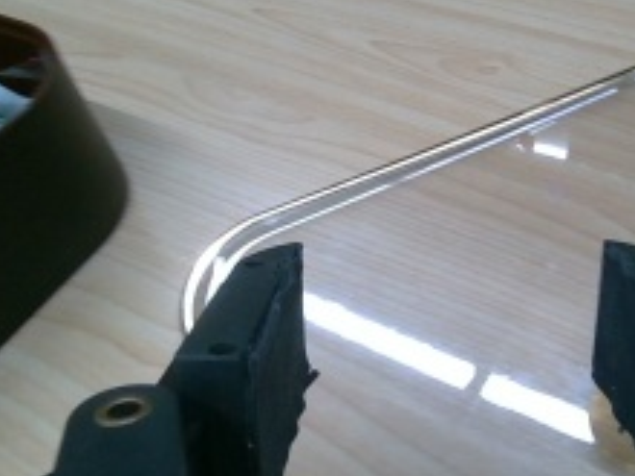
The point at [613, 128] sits 24.8 cm from the camera.
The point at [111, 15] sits 36.7 cm from the camera.
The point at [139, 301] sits 23.6 cm from the camera.
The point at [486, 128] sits 26.1 cm from the camera.
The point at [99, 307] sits 23.7 cm from the camera.
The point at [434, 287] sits 21.6 cm from the camera.
